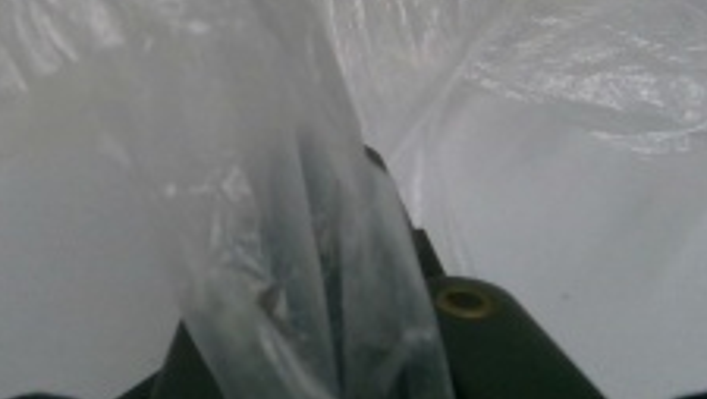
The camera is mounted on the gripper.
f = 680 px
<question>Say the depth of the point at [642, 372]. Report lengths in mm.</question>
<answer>Its depth is about 147 mm.</answer>
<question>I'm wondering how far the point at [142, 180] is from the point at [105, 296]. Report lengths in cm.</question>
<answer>I get 2.5 cm.</answer>
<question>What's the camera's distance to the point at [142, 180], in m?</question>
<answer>Roughly 0.103 m.</answer>
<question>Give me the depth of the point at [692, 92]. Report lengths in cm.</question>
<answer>Depth: 18.1 cm.</answer>
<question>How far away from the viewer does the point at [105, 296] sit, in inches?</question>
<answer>Roughly 4.5 in.</answer>
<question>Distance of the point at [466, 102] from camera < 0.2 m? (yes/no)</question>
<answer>yes</answer>
